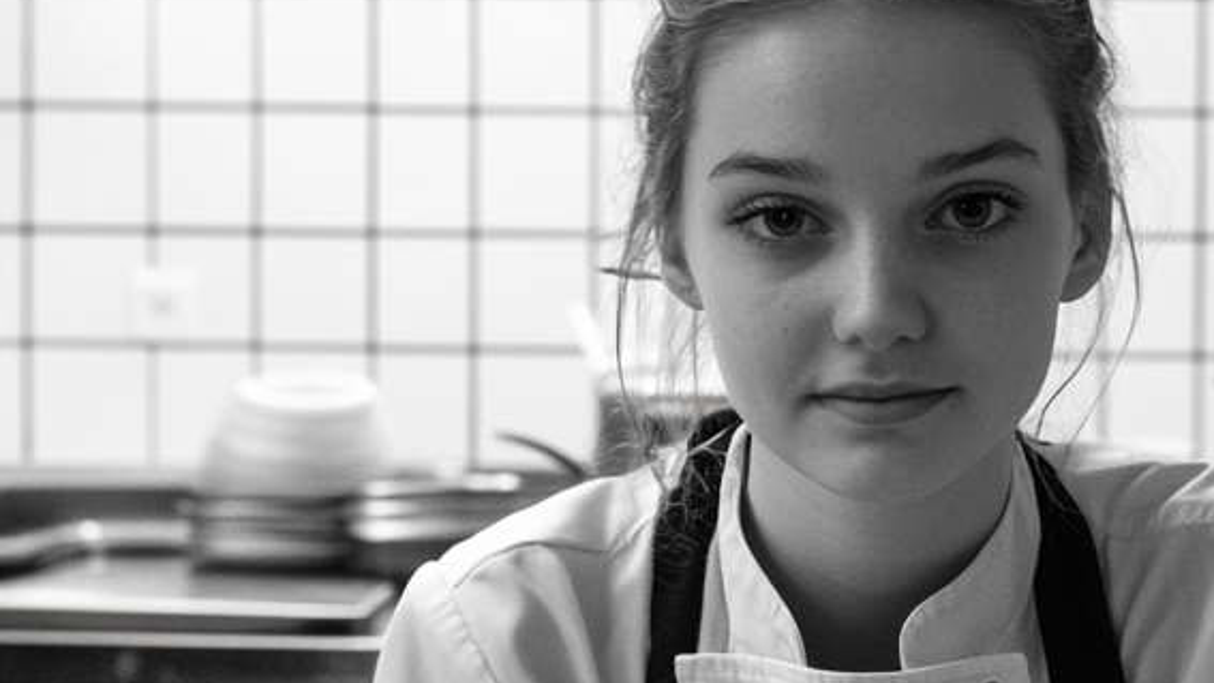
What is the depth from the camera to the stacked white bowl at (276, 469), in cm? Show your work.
Opposite edges: (290, 366), (290, 572)
True size parallel to the image plane ≈ 17.6 cm
Size in the image = 572 − 366 = 206 px
Focal length ≈ 3050 px
Distance = focal length × true size ÷ size in the image = 3050 × 17.6 ÷ 206 = 260.6 cm
